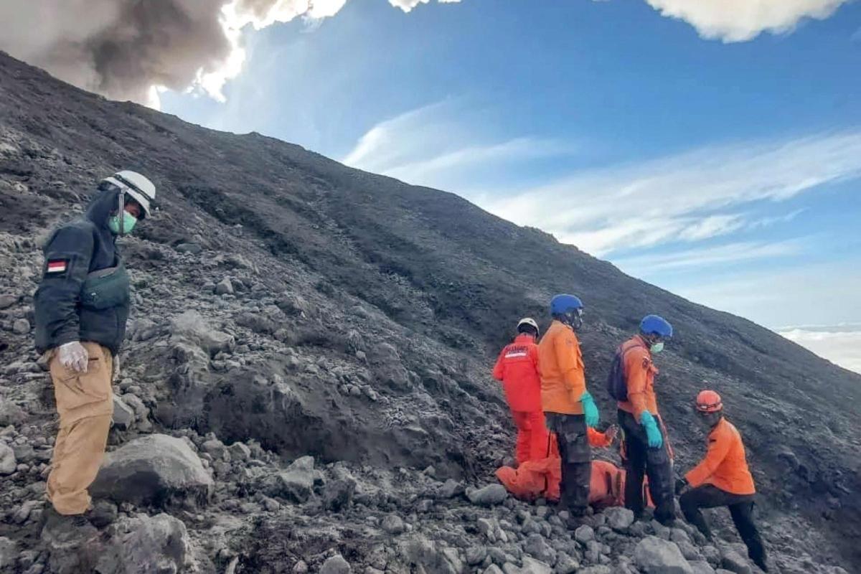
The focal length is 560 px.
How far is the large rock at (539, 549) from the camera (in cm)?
455.5
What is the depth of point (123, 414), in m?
4.500
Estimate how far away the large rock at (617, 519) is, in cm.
531.6
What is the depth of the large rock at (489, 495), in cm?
521.9
